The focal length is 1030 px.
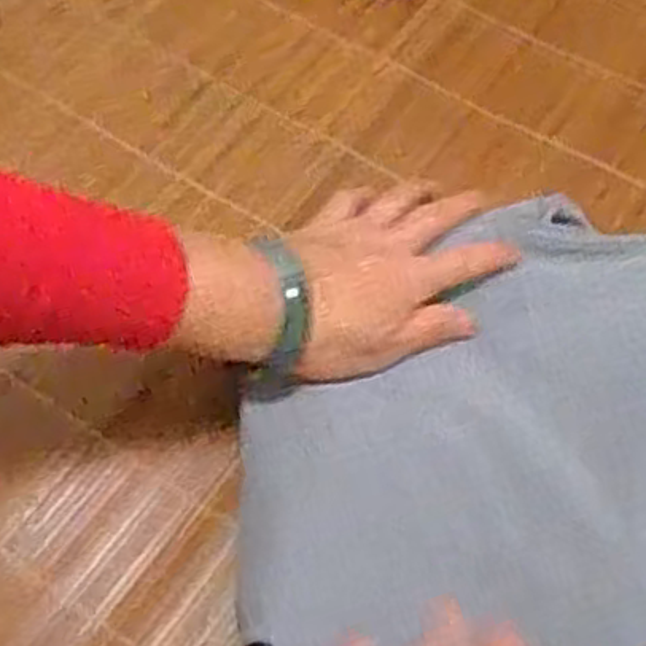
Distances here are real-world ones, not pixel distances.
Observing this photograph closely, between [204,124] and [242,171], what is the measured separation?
45mm

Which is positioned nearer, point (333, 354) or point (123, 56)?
point (333, 354)

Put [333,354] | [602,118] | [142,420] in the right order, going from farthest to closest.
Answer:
[602,118] > [142,420] > [333,354]

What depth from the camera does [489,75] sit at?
0.628 m

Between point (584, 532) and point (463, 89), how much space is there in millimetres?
287

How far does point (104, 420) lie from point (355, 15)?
0.305m

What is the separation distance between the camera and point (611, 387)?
49.8 cm

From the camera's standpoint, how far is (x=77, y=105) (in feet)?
2.080

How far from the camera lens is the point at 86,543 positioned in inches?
20.01

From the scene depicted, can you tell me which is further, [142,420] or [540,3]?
[540,3]

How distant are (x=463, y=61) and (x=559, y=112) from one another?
2.77 inches

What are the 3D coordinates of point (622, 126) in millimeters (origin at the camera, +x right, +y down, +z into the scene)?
(183, -120, 604)

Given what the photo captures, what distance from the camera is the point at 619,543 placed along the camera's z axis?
46.2cm

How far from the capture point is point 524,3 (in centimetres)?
65.2

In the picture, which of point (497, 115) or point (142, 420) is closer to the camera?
point (142, 420)

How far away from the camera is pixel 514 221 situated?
553mm

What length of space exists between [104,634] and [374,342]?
0.588 feet

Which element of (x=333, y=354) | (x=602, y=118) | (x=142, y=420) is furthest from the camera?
(x=602, y=118)

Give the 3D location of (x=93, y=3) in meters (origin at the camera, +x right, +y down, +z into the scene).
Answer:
(-0.150, -0.210, 0.671)

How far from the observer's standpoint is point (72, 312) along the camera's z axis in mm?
398

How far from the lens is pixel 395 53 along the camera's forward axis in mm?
640

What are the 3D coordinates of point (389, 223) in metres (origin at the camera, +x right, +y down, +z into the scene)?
(0.035, -0.053, 0.532)

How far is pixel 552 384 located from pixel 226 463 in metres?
0.165
